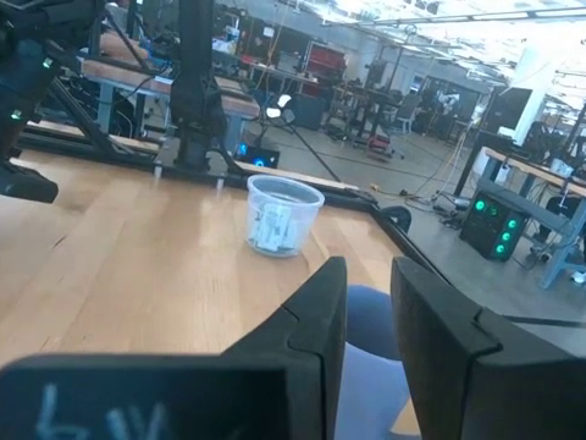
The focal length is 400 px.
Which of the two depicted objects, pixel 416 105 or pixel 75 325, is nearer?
pixel 75 325

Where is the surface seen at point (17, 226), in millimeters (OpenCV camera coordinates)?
(-295, 7, 451)

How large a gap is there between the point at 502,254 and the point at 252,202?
3.274 m

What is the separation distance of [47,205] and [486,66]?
5.173 meters

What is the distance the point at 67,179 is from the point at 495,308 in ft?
8.277

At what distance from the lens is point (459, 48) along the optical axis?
4615 millimetres

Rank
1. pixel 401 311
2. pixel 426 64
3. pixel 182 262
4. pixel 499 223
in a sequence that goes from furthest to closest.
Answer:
pixel 426 64, pixel 499 223, pixel 182 262, pixel 401 311

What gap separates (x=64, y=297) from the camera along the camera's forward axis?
364mm

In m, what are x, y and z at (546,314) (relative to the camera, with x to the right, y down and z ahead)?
(1.717, 0.643, 2.508)

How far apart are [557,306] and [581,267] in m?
0.626

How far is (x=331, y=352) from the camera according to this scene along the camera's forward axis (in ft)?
0.235

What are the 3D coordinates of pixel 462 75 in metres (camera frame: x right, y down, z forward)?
(2.100, -1.796, 4.679)

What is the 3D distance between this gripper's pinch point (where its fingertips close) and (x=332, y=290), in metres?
0.028

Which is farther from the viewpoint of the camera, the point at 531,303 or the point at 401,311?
the point at 531,303

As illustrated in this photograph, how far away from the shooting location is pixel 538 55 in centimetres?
393.2

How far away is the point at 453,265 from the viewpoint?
2.899 meters

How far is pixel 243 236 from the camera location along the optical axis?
22.06 inches

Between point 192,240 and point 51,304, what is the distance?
0.610 ft

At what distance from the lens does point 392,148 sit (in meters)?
4.809

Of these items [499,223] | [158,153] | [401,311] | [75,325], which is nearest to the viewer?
[401,311]

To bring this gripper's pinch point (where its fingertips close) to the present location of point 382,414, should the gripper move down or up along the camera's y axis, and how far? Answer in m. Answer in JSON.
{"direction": "down", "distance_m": 0.111}

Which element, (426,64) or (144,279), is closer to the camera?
(144,279)

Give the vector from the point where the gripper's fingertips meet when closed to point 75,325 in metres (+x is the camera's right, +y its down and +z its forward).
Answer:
(-0.196, 0.068, 0.227)

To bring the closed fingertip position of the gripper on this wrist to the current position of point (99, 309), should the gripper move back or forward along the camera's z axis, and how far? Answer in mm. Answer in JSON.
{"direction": "forward", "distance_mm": 251}

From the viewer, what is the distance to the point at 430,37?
15.374ft

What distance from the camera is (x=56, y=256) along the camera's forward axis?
418 millimetres

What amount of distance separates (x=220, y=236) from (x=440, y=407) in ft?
1.605
